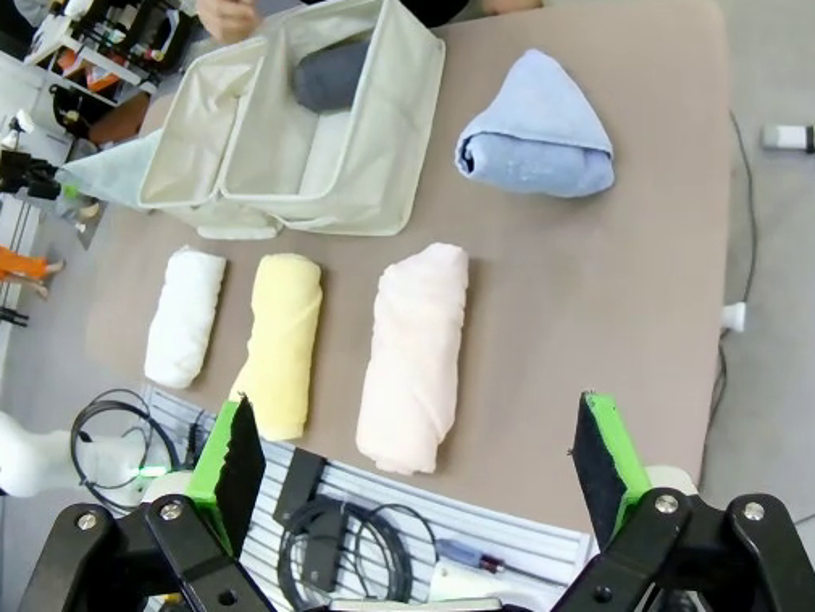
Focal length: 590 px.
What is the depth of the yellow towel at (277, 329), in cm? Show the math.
Real span ≈ 23.2 cm
Edge pixels: (265, 438), (286, 253)
Span in pixels = sqrt((286 - 265)^2 + (438 - 253)^2) = 186 px
Depth = focal length * real span / span in pixels = 590 * 23.2 / 186 = 73.6 cm
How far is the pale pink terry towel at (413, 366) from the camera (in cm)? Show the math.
Real span ≈ 23.5 cm
Edge pixels: (399, 471), (430, 246)
Span in pixels = sqrt((430 - 399)^2 + (471 - 246)^2) = 227 px
Depth = focal length * real span / span in pixels = 590 * 23.5 / 227 = 61.1 cm
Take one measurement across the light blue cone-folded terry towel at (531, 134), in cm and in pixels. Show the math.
Real span ≈ 14.2 cm
Edge pixels: (490, 103), (604, 188)
Span in pixels = sqrt((604 - 490)^2 + (188 - 103)^2) = 142 px
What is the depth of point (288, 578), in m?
0.801
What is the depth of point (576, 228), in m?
0.599
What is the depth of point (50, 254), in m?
3.599
